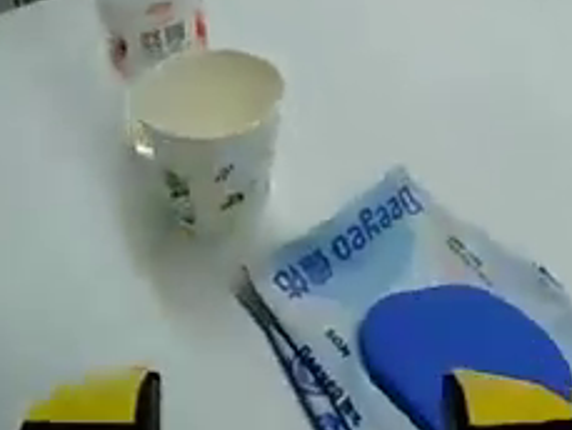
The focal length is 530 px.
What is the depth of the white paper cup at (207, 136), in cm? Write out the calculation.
Actual span ≈ 9.3 cm
Opposite edges: (207, 51), (207, 231)
Span in pixels = 231 - 51 = 180 px
Depth = focal length * actual span / span in pixels = 530 * 9.3 / 180 = 27.4 cm
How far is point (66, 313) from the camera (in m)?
0.24
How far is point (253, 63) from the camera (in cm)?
26.4
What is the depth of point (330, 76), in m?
0.40
